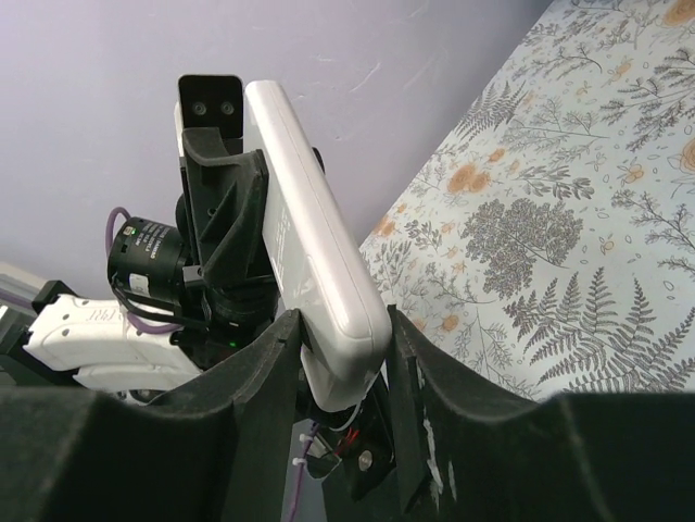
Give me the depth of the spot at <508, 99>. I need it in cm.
55.7
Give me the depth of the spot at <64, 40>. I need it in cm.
52.5
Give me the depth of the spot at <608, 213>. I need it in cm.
34.2
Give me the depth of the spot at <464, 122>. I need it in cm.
62.5
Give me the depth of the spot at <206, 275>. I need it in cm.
20.9
